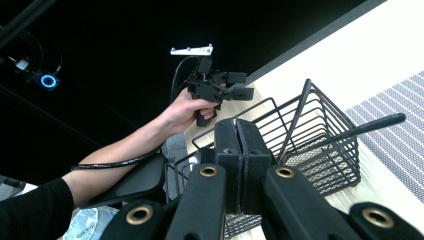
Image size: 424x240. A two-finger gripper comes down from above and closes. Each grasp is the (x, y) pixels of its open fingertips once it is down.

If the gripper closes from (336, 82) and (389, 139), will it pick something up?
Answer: No

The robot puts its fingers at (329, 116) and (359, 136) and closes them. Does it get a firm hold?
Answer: No

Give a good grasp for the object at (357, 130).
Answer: [[296, 103], [338, 161]]

